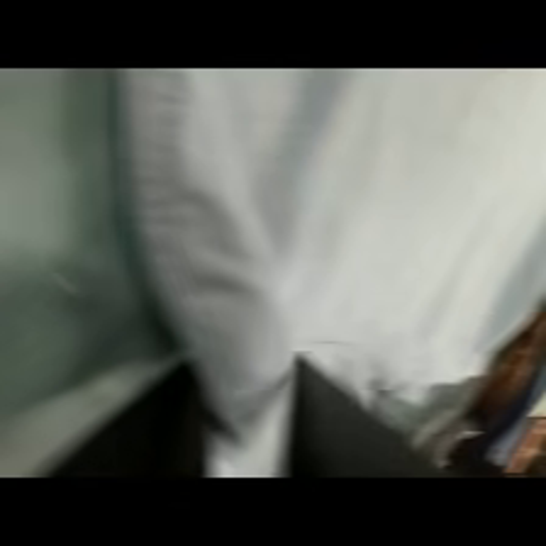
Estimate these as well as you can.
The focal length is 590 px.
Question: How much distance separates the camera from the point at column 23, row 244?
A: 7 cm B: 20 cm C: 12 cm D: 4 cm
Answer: C

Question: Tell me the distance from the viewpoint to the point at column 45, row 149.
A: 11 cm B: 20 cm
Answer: A

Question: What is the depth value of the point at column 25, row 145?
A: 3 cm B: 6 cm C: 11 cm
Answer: C

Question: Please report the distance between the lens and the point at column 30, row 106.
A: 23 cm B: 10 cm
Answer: B

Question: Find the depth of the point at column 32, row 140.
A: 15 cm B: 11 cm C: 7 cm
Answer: B

